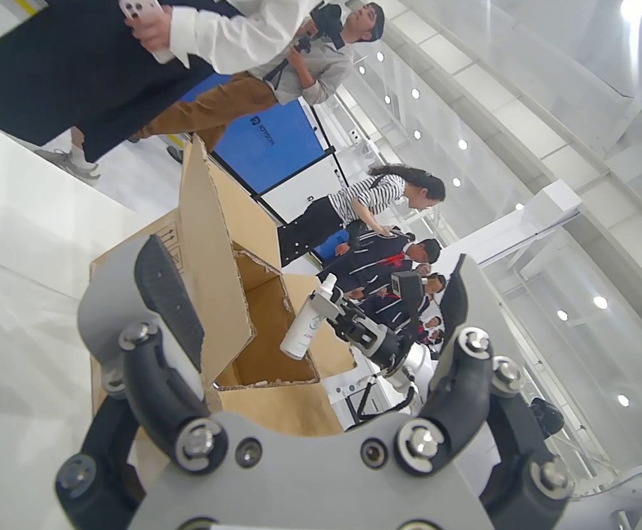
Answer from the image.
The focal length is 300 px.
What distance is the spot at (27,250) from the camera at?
Maybe 13.0 in.
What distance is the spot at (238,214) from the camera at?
Maybe 20.5 in.
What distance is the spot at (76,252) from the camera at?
Maybe 15.5 in.
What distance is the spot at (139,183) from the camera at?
Maybe 67.8 in.
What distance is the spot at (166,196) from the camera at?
Maybe 76.5 in.
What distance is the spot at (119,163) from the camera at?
Maybe 63.8 in.
